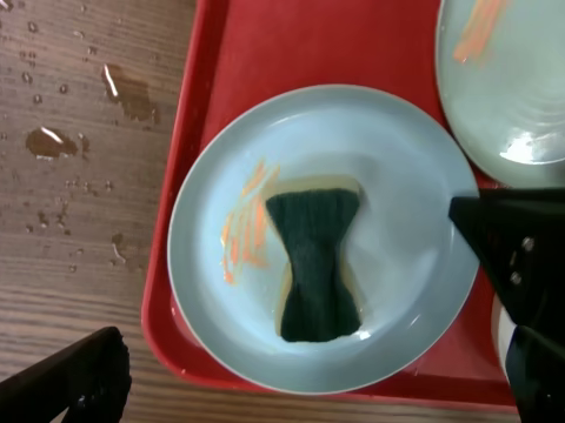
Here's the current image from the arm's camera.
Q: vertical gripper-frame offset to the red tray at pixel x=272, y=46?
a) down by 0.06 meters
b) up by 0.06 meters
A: b) up by 0.06 meters
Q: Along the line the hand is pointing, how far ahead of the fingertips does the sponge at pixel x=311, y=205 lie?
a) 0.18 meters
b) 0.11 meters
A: b) 0.11 meters
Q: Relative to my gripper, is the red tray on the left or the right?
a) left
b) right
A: a) left
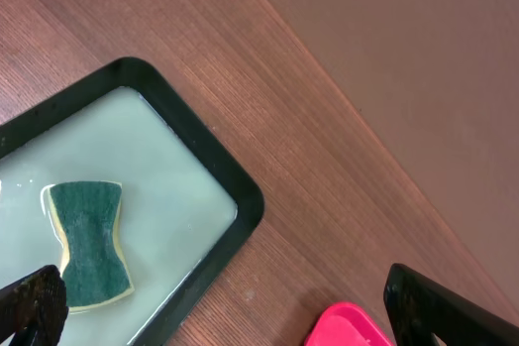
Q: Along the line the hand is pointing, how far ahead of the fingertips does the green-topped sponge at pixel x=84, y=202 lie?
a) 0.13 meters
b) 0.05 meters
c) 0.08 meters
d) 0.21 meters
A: a) 0.13 meters
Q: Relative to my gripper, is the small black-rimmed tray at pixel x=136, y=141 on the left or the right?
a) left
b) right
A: a) left
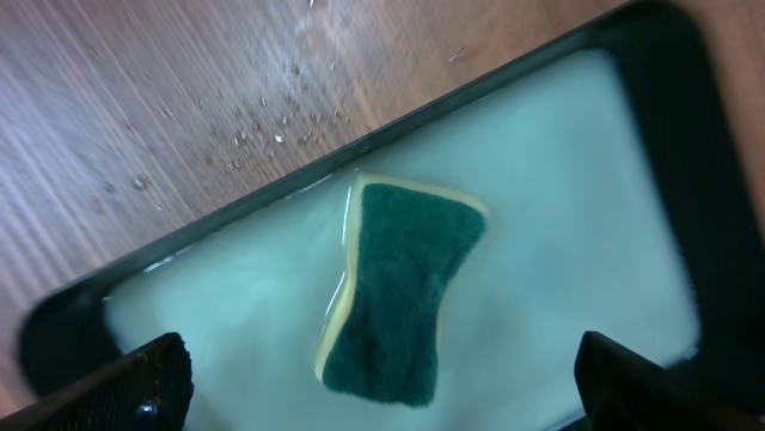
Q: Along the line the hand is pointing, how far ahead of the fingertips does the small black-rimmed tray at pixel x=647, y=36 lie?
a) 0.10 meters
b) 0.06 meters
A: a) 0.10 meters
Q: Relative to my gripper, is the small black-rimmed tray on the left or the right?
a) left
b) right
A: b) right
